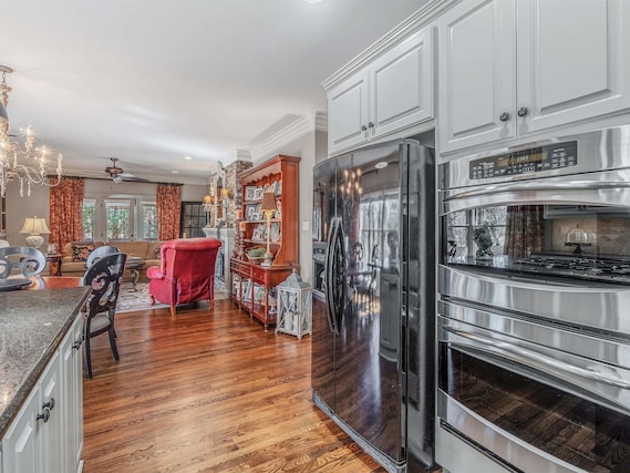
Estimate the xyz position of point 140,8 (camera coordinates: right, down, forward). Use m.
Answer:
(-1.07, -1.39, 2.02)

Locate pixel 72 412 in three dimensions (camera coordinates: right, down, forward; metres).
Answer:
(-1.06, 0.77, 1.45)

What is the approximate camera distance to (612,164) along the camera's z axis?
1002mm

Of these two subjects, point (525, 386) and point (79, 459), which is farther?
point (79, 459)

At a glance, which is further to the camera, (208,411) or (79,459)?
(208,411)

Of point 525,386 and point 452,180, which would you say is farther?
point 452,180

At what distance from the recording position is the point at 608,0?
103 cm

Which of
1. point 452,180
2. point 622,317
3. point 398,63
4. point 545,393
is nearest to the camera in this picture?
point 622,317

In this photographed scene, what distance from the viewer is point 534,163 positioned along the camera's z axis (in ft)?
3.92

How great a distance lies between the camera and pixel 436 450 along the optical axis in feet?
5.30

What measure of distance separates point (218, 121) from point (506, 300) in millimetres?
3930

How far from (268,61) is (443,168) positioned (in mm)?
1856

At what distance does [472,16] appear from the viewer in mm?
1447

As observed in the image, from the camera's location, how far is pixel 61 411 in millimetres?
1236

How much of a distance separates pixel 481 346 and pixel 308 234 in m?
2.95

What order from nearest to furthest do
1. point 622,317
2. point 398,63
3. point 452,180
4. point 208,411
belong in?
point 622,317 → point 452,180 → point 398,63 → point 208,411

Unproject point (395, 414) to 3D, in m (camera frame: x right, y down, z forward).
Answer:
(0.41, 0.89, 1.66)

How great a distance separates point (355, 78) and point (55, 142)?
212 inches

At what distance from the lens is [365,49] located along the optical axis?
2253 millimetres

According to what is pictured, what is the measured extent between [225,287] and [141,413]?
391cm

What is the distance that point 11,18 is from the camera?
6.98ft

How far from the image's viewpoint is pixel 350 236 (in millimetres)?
1914

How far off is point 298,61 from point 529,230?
7.19ft
